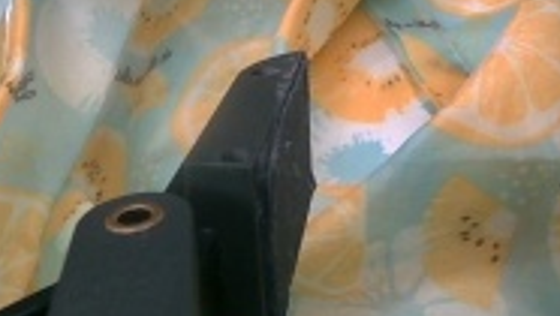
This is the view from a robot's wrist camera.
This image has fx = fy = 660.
The surface at [245, 179] is it farther from camera than the surface at [395, 221]? No
Looking at this photo, what's the depth of the surface at [383, 179]? I need it in centimetres. Round it. About 13cm from the camera.
How far back from the lens is the surface at [359, 64]? I need it in centimetres. Round it. Estimated at 19cm.
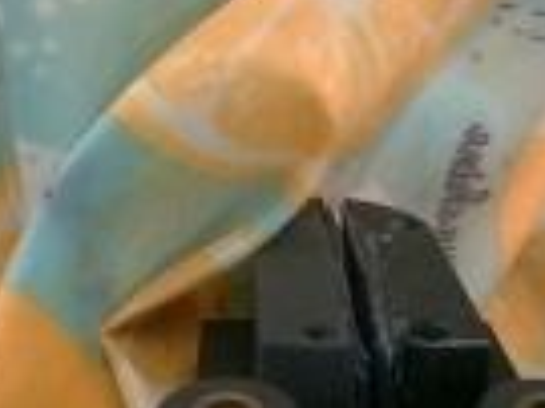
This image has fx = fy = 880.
Looking at this photo, what's the depth of the surface at [10, 349]? I need it in centimetres. Round it. About 8cm from the camera.
How far back from the lens is the surface at [377, 292]? I need it in centimetres. Round it. Estimated at 9cm.
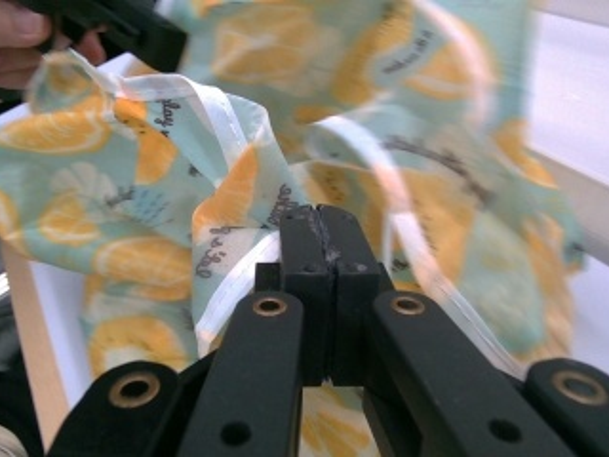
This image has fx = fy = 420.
Looking at this photo, what's the depth of the surface at [200, 29]? I need it in centimetres. Round it. About 19cm from the camera.
How far back from the lens is the surface at [326, 238]? I need it in centimetres. Round it. Estimated at 10cm.
